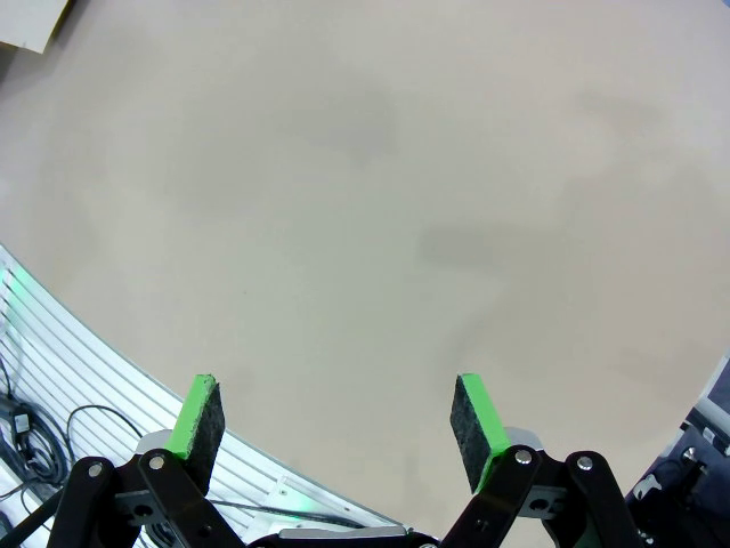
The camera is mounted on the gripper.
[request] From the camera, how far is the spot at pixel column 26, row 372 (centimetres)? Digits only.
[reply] 55.1
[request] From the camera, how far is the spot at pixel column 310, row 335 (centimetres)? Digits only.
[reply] 31.2
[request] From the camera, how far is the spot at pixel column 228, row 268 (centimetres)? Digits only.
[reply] 31.4
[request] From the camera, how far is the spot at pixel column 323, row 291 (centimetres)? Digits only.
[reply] 30.6
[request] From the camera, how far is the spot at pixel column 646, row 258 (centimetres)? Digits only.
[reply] 26.8
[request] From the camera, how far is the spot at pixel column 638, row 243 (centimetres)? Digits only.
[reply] 26.7
